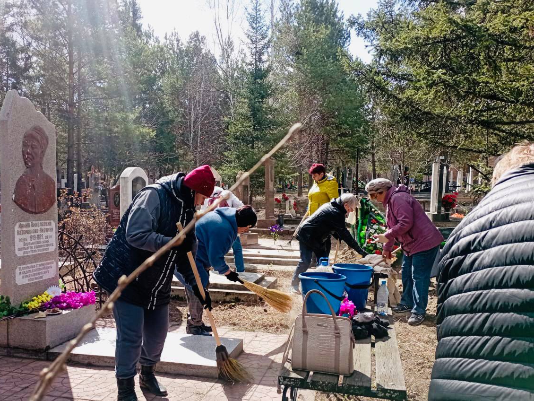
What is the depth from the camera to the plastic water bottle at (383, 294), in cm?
446.9
